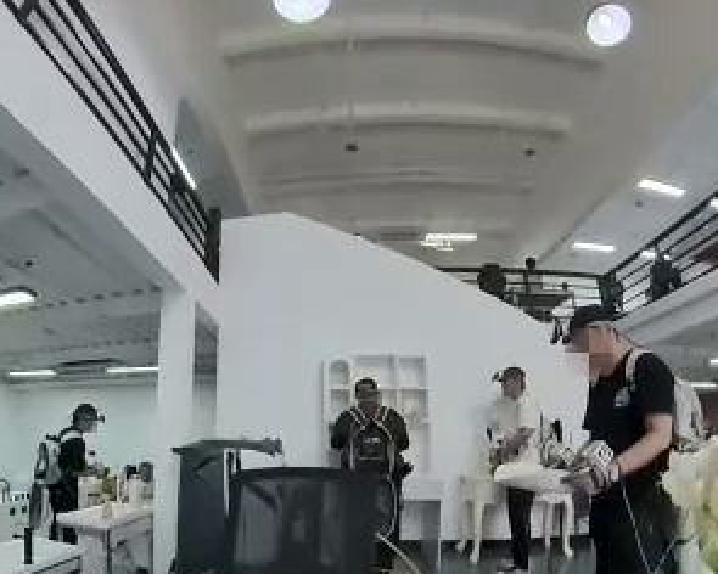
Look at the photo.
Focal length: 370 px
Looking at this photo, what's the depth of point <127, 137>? From the lens, point <127, 137> is about 2.57 meters away.
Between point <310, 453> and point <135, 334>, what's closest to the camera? Comparing point <310, 453> with point <135, 334>, the nearer to the camera is point <310, 453>.
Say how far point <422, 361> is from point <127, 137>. The distance of point <422, 361> from point <127, 137> is about 3.32 meters.
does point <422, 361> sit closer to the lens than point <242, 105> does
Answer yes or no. yes
